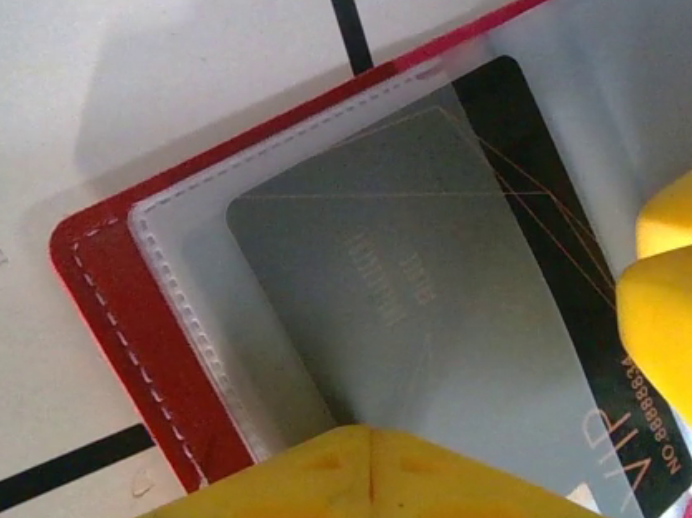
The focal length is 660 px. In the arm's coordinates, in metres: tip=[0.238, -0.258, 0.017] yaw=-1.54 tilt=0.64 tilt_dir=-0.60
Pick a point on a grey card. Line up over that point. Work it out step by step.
Grey card: at (374, 271)
Spot straight below the gripper: (338, 445)
Gap right in the image: about 0.003 m
Gap up in the image: about 0.028 m
Image right, in the arm's axes = (cos(yaw), sin(yaw)) = (cos(-1.54), sin(-1.54)) = (0.031, -1.000)
Image up, in the arm's axes = (-sin(yaw), cos(yaw)) = (1.000, 0.031)
Move = gap right * image right + gap up * image up = 0.003 * (0.031, -1.000) + 0.028 * (1.000, 0.031) = (0.028, -0.002) m
New position = tip + move = (0.238, -0.258) + (0.028, -0.002) = (0.266, -0.260) m
Distance to move = sqrt(0.028^2 + (-0.002)^2) = 0.028 m
Lined up before moving (within 0.02 m)? 0.028 >= 0.02, so no
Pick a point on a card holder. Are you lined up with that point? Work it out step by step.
Card holder: at (108, 304)
Spot straight below the gripper: (338, 445)
Gap right in the image: about -0.033 m
Gap up in the image: about 0.023 m
Image right, in the arm's axes = (cos(yaw), sin(yaw)) = (cos(-1.54), sin(-1.54)) = (0.031, -1.000)
Image up, in the arm's axes = (-sin(yaw), cos(yaw)) = (1.000, 0.031)
Move = gap right * image right + gap up * image up = -0.033 * (0.031, -1.000) + 0.023 * (1.000, 0.031) = (0.022, 0.034) m
New position = tip + move = (0.238, -0.258) + (0.022, 0.034) = (0.260, -0.224) m
Distance to move = sqrt(0.022^2 + 0.034^2) = 0.040 m
Lined up (within 0.02 m)? 0.040 >= 0.02, so no
